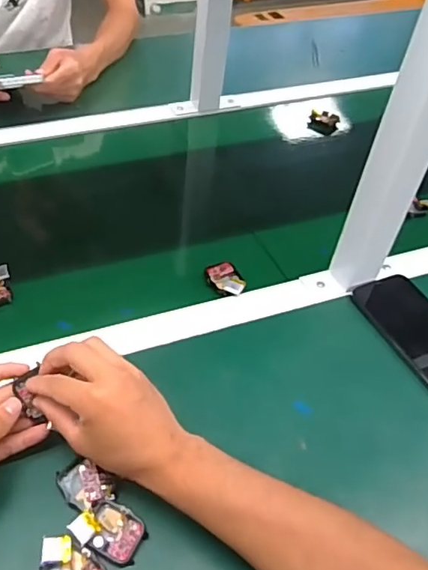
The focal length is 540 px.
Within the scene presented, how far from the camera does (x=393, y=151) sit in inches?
20.32

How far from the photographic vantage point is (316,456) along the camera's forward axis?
19.56 inches

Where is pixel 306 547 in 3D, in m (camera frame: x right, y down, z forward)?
(0.061, 0.179, 0.378)

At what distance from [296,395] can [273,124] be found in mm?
539

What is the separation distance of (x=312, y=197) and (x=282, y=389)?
49.8 centimetres

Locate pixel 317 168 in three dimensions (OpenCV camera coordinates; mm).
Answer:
(169, -194, 923)

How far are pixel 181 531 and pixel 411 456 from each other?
224 millimetres

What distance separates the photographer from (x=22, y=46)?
3.296 ft

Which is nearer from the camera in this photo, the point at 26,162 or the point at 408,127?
the point at 408,127

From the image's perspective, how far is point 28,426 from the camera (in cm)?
44.9

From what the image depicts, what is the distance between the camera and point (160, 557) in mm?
412

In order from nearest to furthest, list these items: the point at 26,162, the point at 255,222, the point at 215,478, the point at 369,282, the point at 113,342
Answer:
the point at 215,478, the point at 113,342, the point at 369,282, the point at 26,162, the point at 255,222

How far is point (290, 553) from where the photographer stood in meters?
0.381

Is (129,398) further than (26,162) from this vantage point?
No

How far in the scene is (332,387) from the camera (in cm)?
54.1

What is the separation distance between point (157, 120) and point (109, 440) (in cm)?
61.6

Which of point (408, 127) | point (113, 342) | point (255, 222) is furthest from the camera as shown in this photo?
point (255, 222)

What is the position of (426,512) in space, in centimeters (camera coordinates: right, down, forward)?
(17.8, 19.3, 48.2)

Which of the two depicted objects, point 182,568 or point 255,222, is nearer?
point 182,568

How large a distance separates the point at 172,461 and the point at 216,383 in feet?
0.471

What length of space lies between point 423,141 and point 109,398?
0.354 metres

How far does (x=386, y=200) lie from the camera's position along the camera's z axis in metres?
0.546

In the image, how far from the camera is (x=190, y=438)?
42.6cm
